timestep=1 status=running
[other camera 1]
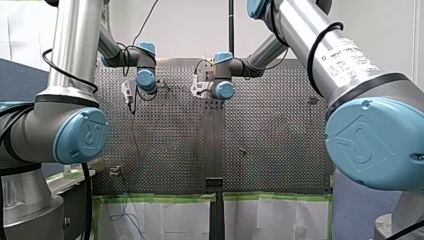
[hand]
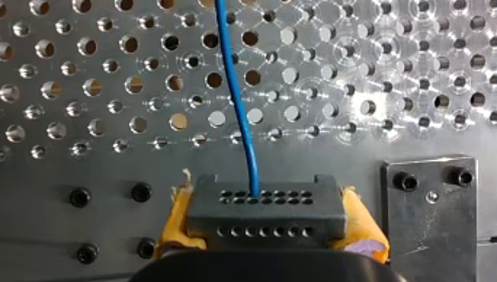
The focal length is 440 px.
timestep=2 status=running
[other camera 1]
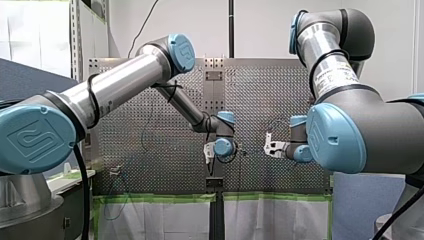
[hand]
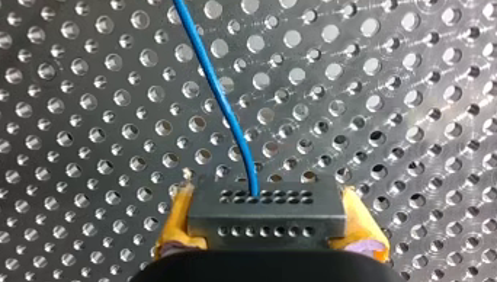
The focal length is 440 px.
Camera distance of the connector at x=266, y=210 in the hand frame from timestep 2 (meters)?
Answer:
Approximately 0.12 m.
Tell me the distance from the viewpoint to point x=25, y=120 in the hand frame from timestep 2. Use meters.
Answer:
Close to 0.26 m.
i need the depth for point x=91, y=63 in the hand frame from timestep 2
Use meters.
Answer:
The depth is 0.25 m.
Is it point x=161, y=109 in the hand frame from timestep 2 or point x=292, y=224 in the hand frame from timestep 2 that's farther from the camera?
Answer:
That would be point x=161, y=109 in the hand frame from timestep 2.
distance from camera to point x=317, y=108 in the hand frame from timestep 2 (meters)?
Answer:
Depth: 0.24 m.
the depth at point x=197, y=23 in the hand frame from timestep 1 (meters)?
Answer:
0.22 m, roughly.
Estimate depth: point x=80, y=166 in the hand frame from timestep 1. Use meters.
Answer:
Somewhere near 0.23 m.
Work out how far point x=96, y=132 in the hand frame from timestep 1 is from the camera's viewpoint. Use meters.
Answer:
0.22 m, roughly.
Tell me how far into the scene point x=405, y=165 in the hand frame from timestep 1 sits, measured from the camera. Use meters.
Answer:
It's roughly 0.23 m from the lens.
